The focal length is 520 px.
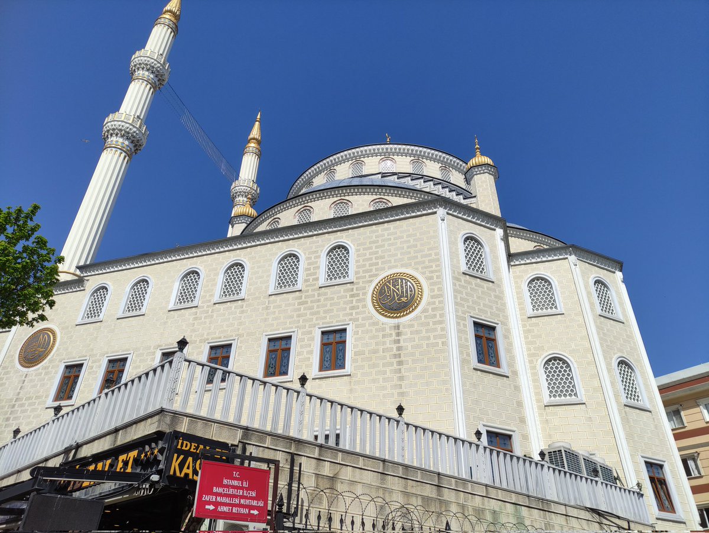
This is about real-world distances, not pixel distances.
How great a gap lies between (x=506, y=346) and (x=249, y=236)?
852 centimetres

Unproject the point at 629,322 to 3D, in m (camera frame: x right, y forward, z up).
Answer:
(8.47, 16.02, -1.71)

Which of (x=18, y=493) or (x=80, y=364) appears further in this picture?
(x=80, y=364)

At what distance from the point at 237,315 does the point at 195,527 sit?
8.92 meters

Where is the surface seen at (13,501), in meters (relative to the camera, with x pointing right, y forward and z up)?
(-4.39, 6.70, -3.02)

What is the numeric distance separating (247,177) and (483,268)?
25.7 m

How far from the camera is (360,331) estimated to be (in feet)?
44.8

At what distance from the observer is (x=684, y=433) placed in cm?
2108

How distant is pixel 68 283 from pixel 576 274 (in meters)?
16.9

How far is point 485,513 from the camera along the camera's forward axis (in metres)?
8.58

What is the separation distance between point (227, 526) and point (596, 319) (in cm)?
1227

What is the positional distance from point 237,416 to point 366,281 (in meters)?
7.42

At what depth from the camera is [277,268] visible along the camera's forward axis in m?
15.9

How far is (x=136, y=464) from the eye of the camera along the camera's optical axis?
6.77 metres

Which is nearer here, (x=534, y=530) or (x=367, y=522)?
(x=367, y=522)

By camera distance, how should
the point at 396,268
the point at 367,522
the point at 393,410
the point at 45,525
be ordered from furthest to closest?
the point at 396,268 > the point at 393,410 > the point at 367,522 > the point at 45,525

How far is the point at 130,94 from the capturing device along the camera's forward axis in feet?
93.8

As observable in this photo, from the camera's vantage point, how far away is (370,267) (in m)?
14.8

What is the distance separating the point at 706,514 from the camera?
19.2 m

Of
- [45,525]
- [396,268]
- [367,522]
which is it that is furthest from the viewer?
[396,268]

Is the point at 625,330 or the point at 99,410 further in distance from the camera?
the point at 625,330

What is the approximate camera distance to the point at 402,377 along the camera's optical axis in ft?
41.2

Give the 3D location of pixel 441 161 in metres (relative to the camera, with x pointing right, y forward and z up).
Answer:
(4.58, 27.50, 5.56)
